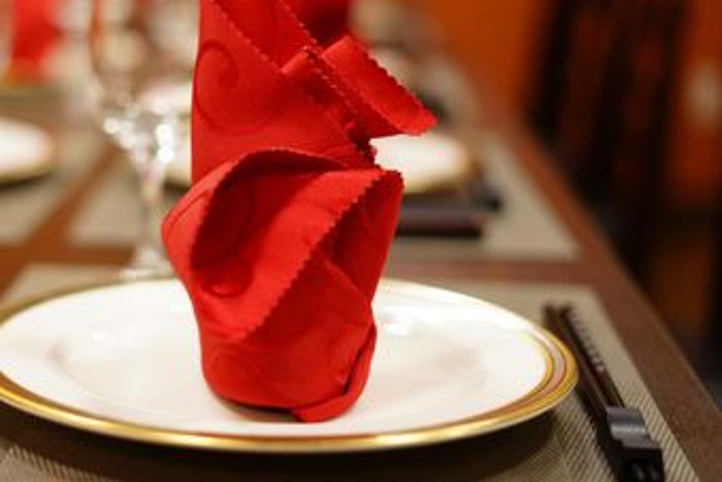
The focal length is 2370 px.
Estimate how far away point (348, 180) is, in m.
1.08
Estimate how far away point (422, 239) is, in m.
1.54
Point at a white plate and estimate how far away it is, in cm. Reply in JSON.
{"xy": [173, 399], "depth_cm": 112.7}
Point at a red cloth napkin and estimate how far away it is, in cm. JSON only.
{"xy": [286, 201], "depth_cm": 109.2}
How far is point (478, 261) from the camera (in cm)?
148.3
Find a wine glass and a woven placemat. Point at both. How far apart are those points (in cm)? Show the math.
Wine glass: at (145, 84), depth ≈ 140.7 cm
Woven placemat: at (497, 242), depth ≈ 153.6 cm
Offset in the image plane ≈ 24.6 cm
Depth offset = 153.6 − 140.7 = 12.9 cm
Straight-line distance = √(offset in the image plane² + depth offset²) = √(24.6² + 12.9²) = 27.8 cm
